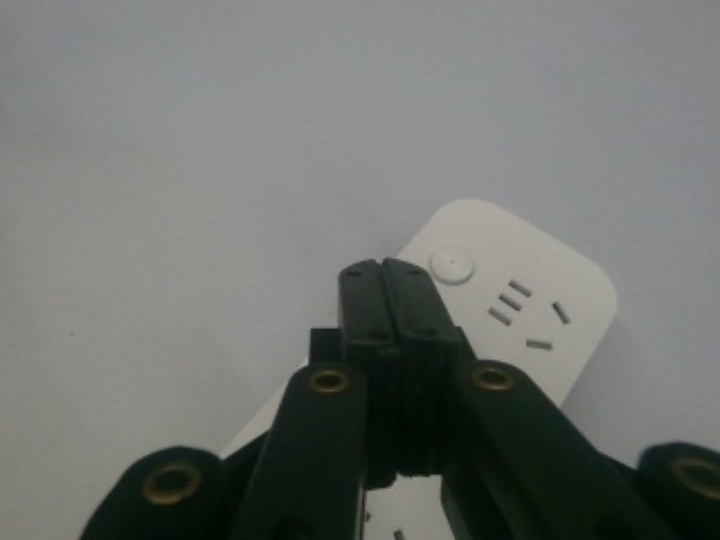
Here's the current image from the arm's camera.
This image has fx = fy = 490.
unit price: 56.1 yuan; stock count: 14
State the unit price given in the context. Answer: The unit price is 56.1 yuan.
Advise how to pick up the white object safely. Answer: Grip its side edges, avoiding the slots.
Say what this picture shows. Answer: A dark robotic gripper with its jaws closed is held over a white power strip on a plain, pale surface.
In three-dimensional space, how far apart are the power strip near (525,304) and the round button near (455,266) (inches)? Answer: 1
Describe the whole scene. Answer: A white power strip with rounded corners lies diagonally on a plain, pale grey surface. Dark gripper jaws with brass-coloured pivots reach in from the bottom and hide part of it. The rest of the surface is mostly empty and the lighting is dim.
